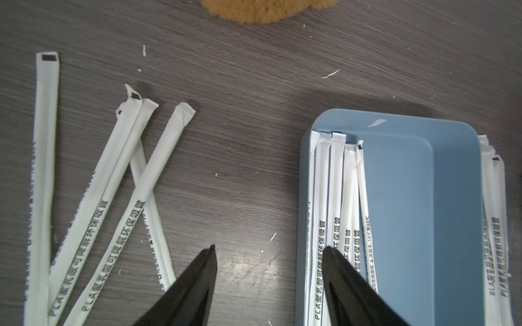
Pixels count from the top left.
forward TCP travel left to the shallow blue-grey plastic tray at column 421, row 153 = 0.132 meters
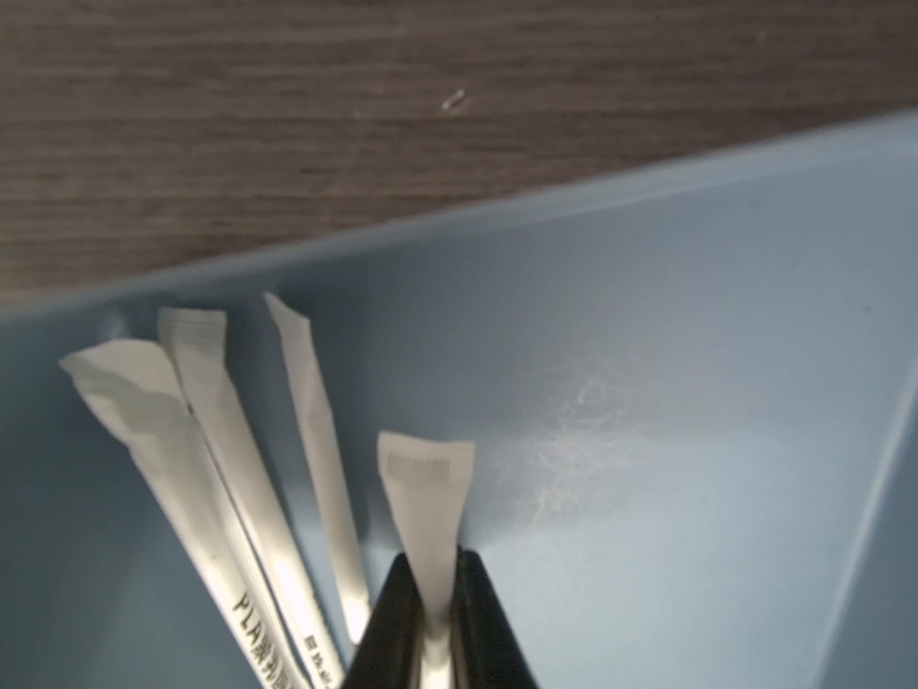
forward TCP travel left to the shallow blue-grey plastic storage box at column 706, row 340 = 0.005 meters
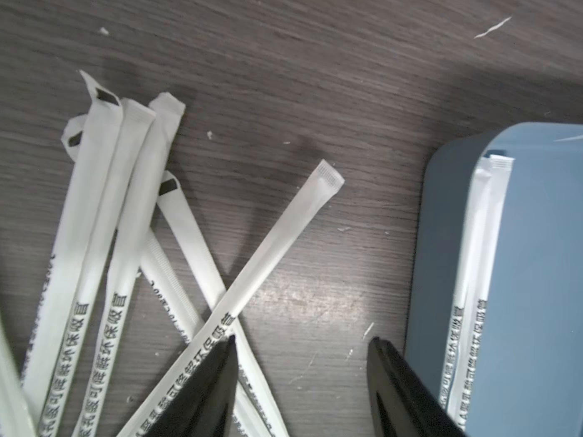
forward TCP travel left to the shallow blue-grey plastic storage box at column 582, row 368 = 0.069 meters
